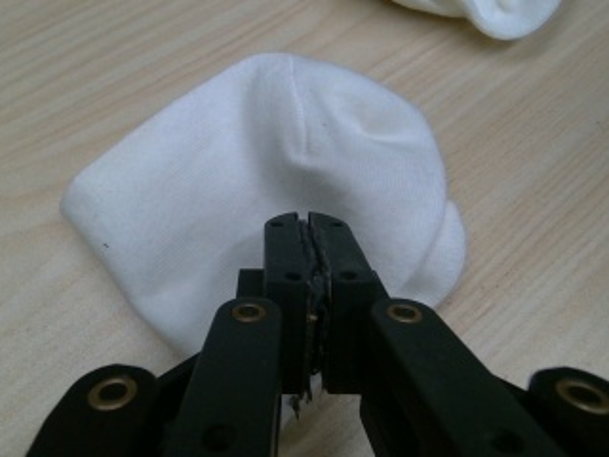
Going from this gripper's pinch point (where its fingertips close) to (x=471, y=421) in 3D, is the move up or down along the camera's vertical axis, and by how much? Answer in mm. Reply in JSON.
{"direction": "down", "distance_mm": 17}

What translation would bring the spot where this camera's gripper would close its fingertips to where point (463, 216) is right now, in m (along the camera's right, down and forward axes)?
(0.048, -0.010, 0.017)

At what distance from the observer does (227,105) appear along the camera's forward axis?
0.336 ft

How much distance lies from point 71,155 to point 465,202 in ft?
0.410

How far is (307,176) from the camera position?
9.5 centimetres

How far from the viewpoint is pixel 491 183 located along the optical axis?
0.447 feet

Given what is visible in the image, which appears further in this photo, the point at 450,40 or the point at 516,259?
the point at 450,40

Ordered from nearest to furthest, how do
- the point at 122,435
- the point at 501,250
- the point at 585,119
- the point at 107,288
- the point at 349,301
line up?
the point at 122,435
the point at 349,301
the point at 107,288
the point at 501,250
the point at 585,119

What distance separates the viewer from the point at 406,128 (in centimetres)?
10.3

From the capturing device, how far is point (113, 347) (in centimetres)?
10.2

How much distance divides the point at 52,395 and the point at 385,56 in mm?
154

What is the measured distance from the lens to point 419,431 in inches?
2.18

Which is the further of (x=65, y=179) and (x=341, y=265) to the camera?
(x=65, y=179)

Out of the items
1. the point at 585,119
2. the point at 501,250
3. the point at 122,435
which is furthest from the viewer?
the point at 585,119

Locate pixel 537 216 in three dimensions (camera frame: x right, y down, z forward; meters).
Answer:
(0.071, -0.004, 0.133)

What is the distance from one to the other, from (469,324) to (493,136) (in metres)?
0.068

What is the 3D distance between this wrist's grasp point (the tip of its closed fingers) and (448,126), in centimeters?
7.1

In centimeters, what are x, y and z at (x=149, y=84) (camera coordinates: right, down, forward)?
(-5.5, -5.1, 14.1)

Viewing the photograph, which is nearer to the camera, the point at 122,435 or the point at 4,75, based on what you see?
the point at 122,435

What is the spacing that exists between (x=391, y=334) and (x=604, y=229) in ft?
0.338

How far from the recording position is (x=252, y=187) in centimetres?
9.9

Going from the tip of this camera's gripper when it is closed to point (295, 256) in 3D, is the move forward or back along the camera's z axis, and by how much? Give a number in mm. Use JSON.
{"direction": "back", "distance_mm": 31}

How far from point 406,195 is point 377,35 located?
95 mm

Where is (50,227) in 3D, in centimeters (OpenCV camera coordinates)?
(-7.4, 0.0, 11.4)

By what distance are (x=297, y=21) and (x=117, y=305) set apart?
0.127 m

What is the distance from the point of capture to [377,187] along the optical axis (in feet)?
0.314

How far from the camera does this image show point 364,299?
0.248 feet
